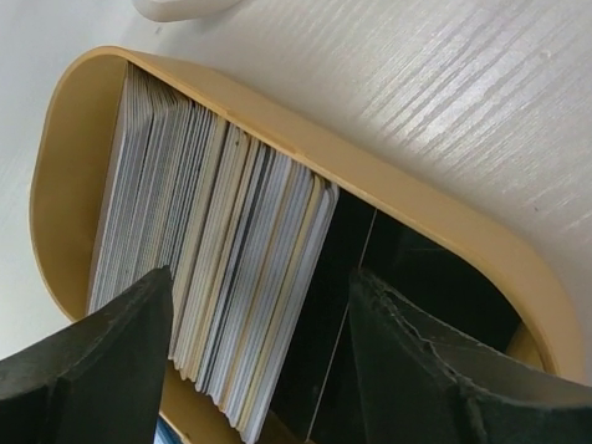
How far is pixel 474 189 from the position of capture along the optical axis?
154 millimetres

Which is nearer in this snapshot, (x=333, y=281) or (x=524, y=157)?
(x=524, y=157)

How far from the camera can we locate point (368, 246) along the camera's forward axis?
0.168 m

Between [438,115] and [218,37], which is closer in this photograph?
[438,115]

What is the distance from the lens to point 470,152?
0.154 metres

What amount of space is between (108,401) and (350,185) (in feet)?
0.227

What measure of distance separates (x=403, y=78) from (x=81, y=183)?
12.8cm

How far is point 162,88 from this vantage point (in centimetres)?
17.5

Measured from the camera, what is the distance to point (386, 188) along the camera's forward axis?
136 mm

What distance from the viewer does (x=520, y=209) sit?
0.148 metres

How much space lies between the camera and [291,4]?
0.181m

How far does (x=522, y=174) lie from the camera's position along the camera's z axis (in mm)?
147

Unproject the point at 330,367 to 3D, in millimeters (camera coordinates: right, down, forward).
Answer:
(11, 49, 181)

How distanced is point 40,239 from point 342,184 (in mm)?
134

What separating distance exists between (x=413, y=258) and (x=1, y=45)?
10.23 inches

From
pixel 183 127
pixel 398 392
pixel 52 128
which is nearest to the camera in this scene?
pixel 398 392

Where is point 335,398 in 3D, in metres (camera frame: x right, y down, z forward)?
(0.013, 0.059, 0.182)

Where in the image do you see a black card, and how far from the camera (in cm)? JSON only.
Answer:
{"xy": [338, 328], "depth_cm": 17.8}
